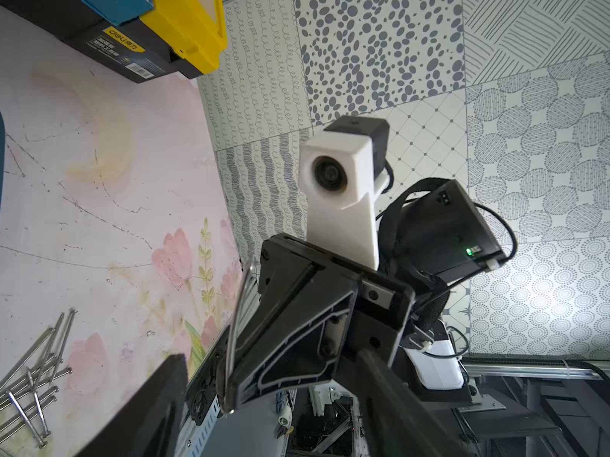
**Question:** Give the up/down error between the gripper's forward axis and the nail at (40, 441), measured in the wrist camera view.
a: up 22 cm
b: down 22 cm
**Answer:** b

**Question:** How much does the wrist need to advance for the fingertips to be even with the nail at (40, 441)?
a: 4 cm
b: 8 cm
**Answer:** b

**Question:** Say whether the arm needs to shift left or right to align with the nail at (40, 441).
a: left
b: right
**Answer:** a

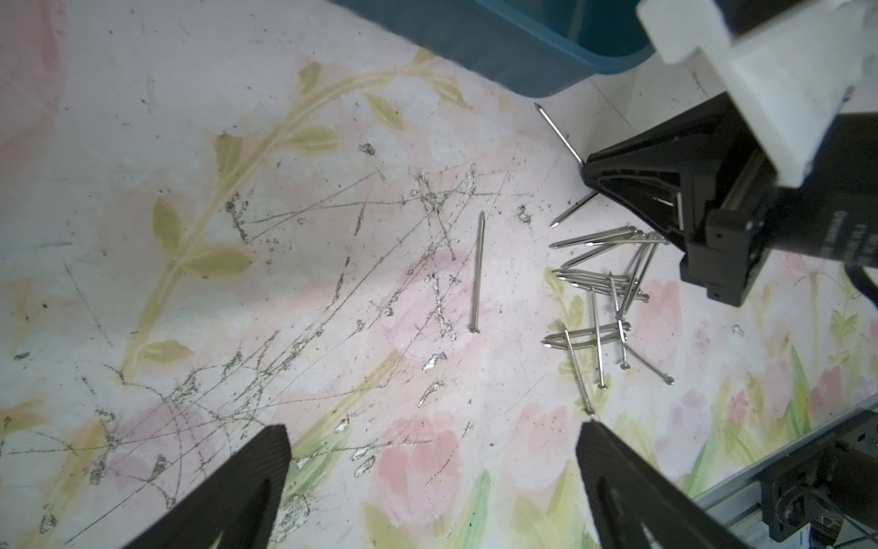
**Question:** Give the up/down error between the gripper's forward axis and the nail at (480, 243), measured in the wrist camera view. Use centimeters. No need to be exact.
**Answer:** up 1 cm

**Question:** How much does the wrist need to advance for the fingertips to be even with the nail at (480, 243)?
a: 13 cm
b: 8 cm
c: 5 cm
d: 20 cm
**Answer:** a

**Question:** Say whether the arm needs to shift left or right to align with the nail at (480, 243).
a: right
b: left
**Answer:** a

